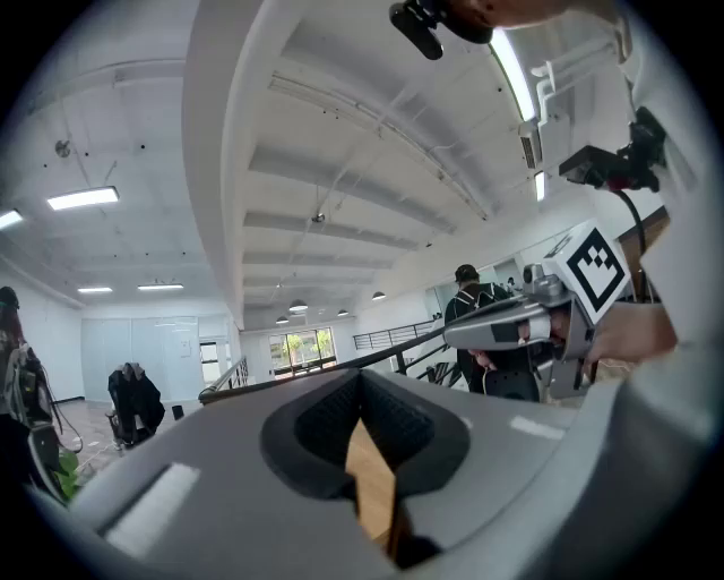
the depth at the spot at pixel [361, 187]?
About 2.74 m.
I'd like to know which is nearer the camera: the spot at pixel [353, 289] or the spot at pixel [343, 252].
The spot at pixel [343, 252] is the nearer one.
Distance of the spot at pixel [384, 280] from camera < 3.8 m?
No
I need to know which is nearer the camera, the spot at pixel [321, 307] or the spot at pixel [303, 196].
The nearer one is the spot at pixel [303, 196].
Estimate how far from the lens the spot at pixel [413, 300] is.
Close to 6.00 m.
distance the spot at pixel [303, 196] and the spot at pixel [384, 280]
About 4.53 m apart.
